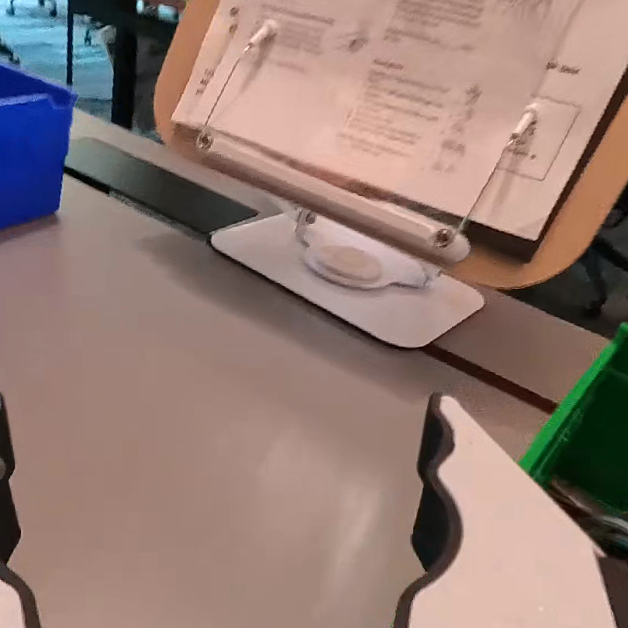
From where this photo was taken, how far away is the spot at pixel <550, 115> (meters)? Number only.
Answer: 0.447
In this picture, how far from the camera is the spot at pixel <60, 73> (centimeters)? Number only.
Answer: 399.3
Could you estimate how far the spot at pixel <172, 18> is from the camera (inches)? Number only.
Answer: 85.3
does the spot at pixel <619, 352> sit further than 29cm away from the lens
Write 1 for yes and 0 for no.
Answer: 1
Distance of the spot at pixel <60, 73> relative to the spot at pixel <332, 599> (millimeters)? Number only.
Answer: 4321
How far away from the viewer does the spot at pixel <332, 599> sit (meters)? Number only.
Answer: 0.282
